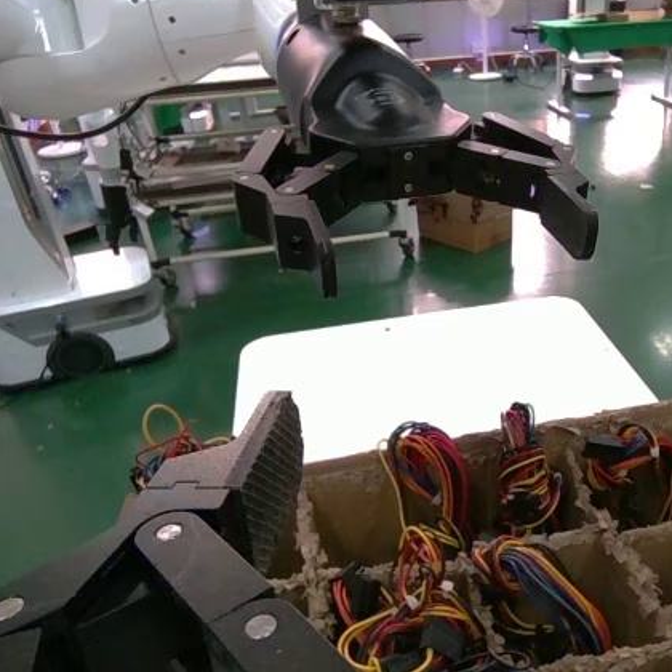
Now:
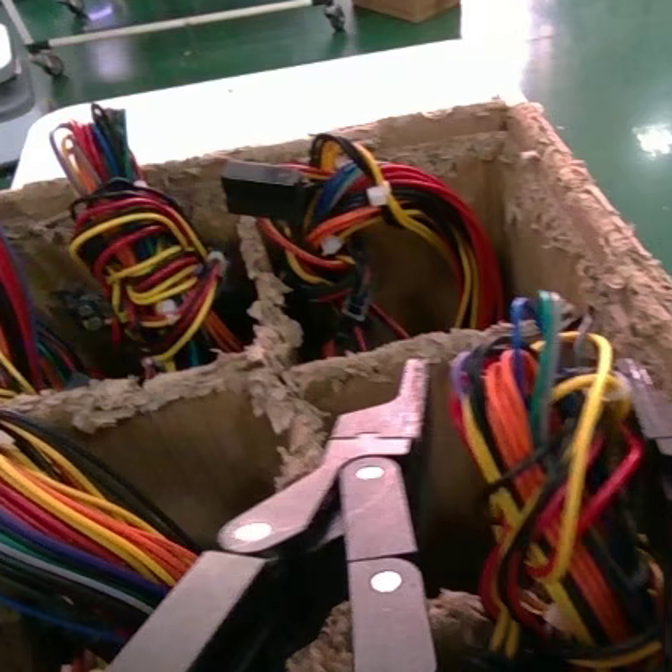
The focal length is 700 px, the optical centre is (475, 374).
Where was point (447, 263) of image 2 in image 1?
[660, 481]
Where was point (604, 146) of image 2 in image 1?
[642, 363]
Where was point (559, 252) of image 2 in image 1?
out of view
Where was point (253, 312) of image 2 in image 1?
[577, 504]
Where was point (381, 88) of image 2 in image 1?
[505, 334]
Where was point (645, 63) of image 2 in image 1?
out of view
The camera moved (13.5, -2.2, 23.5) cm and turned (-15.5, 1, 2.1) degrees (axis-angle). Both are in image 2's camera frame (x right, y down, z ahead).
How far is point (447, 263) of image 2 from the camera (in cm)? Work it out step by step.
Match in image 1: (660, 481)
Lens distortion: small
With the camera's turn undone = (660, 481) rotated by (15.5, -1, -2.1) degrees = (647, 284)
Disparity in x = 647 − 447 = 200 px
Pixels from centre = 647 − 475 = 172 px
Depth = (focal length × move right − pixels from centre × move ahead) / disparity = (700 × 13.5 − 172 × 23.5) / 200 = (9450 − 4042) / 200 = 5408 / 200 = 27.0 cm
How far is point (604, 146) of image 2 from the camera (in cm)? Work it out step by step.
Match in image 1: (642, 363)
Lens distortion: small
With the camera's turn undone = (642, 363) rotated by (15.5, -1, -2.1) degrees = (632, 162)
Disparity in x = 632 − 604 = 28 px
Pixels from centre = 632 − 475 = 157 px
Depth = (focal length × move right − pixels from centre × move ahead) / disparity = (700 × 13.5 − 157 × 23.5) / 28 = (9450 − 3689.5) / 28 = 5760.5 / 28 = 205.7 cm
